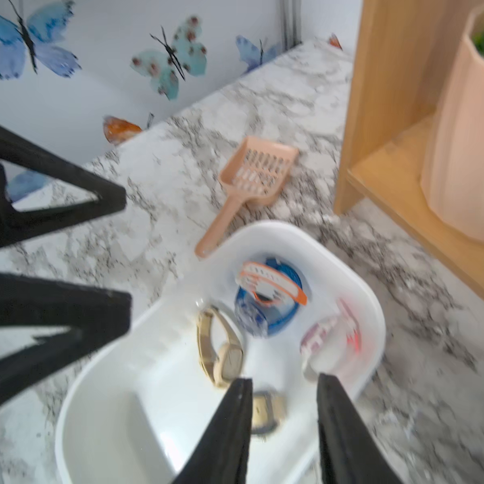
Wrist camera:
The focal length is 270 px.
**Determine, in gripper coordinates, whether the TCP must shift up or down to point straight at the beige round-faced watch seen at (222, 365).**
For pointing at the beige round-faced watch seen at (222, 365), the required vertical shift in the tool frame is down.

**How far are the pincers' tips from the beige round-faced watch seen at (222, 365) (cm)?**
Measured from the fingertips, the beige round-faced watch seen at (222, 365) is 16.1 centimetres away.

